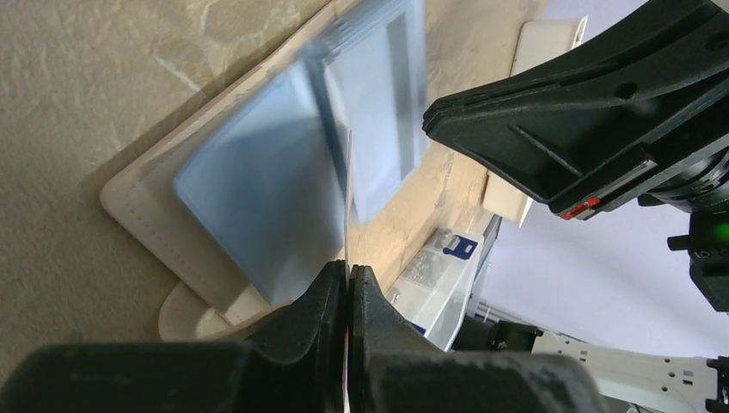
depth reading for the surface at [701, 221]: 9.3 inches
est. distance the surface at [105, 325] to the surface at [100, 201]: 1.4 inches
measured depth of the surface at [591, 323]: 32.5 inches
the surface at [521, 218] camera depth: 20.4 inches
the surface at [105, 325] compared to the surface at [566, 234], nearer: the surface at [105, 325]
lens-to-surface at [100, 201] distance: 3.5 inches
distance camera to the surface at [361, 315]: 3.5 inches
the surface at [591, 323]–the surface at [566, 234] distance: 9.4 inches
